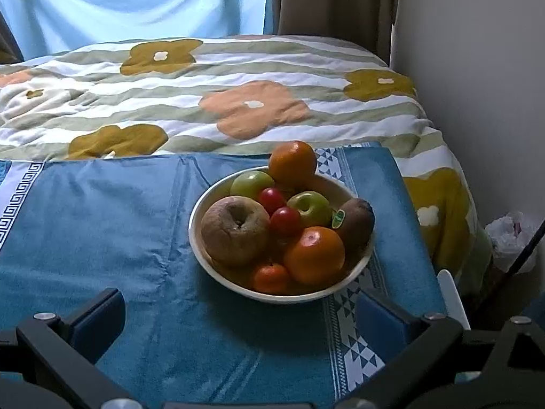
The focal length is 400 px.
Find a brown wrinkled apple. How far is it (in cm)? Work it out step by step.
Pixel: (234, 232)
Edges: (233, 196), (233, 268)
Size in pixels = 268 - 196 = 72 px
Actual size ≈ 7.2 cm
Depth = focal length * actual size / size in pixels = 400 * 7.2 / 72 = 40.0 cm
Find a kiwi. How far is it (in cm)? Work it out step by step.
Pixel: (356, 221)
Edges: (342, 204), (367, 241)
Size in pixels = sqrt((367 - 342)^2 + (241 - 204)^2) = 45 px
Actual size ≈ 4.7 cm
Depth = focal length * actual size / size in pixels = 400 * 4.7 / 45 = 41.8 cm
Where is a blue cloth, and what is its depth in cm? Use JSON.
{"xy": [125, 233], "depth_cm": 47.0}
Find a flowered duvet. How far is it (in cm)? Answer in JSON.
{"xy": [178, 101], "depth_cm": 107.7}
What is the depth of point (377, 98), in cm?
105.2
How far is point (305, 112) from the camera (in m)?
1.031
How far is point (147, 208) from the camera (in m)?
0.504
